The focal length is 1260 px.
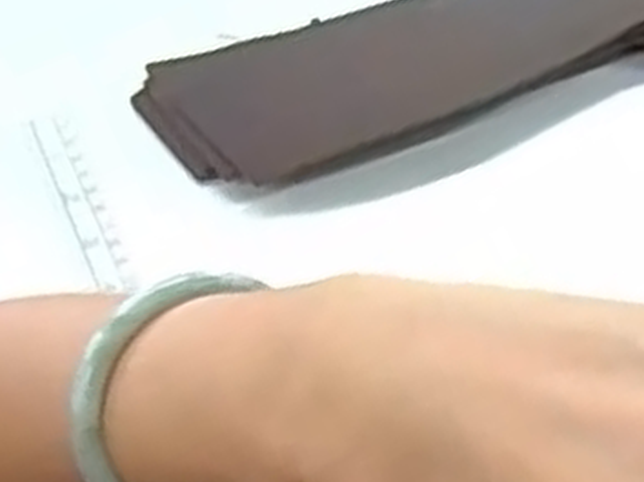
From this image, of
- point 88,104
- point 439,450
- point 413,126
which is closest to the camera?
point 439,450

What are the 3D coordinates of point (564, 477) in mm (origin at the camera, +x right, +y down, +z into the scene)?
(35, 34, 182)

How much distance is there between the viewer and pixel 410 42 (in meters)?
0.52

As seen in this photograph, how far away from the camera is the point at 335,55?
51.8 cm

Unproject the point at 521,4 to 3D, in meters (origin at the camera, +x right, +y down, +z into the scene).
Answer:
(0.084, -0.100, 0.535)

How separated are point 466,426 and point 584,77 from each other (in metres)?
0.35

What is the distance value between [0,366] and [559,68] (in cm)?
28.1

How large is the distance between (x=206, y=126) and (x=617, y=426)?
1.154 ft

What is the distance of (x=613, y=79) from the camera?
52.6cm

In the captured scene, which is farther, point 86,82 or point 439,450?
point 86,82

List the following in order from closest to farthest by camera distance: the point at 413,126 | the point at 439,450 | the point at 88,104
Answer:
the point at 439,450, the point at 413,126, the point at 88,104

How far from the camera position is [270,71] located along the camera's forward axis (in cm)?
51.9

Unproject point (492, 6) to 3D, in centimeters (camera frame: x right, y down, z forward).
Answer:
(7.2, -9.9, 53.3)

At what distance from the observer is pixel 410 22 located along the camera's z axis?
524mm

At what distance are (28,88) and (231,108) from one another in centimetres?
14.2

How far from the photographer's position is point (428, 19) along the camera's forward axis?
527 millimetres

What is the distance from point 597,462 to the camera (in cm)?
18.0

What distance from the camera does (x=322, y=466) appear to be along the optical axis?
220mm

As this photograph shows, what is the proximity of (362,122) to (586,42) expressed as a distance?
0.10 meters

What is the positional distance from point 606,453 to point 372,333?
0.179 ft

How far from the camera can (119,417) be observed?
274 mm

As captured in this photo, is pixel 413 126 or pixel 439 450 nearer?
pixel 439 450
